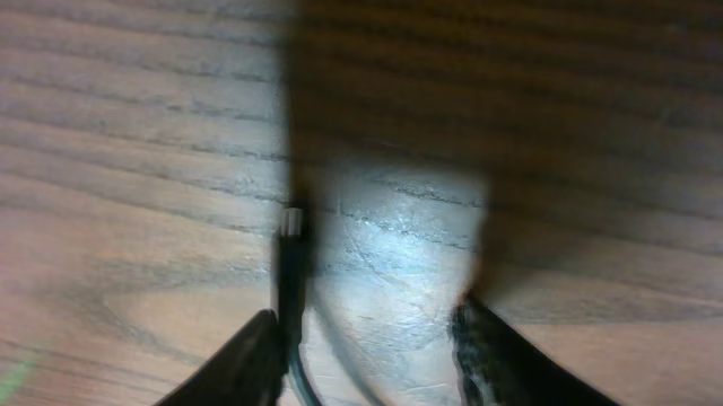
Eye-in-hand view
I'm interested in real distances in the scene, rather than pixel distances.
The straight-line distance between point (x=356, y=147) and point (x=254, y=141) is 0.8 in.
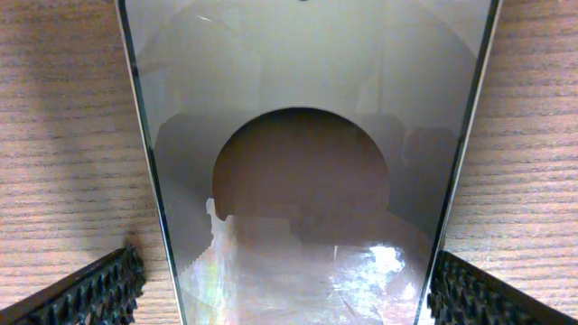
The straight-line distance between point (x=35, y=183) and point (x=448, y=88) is 4.6 in.
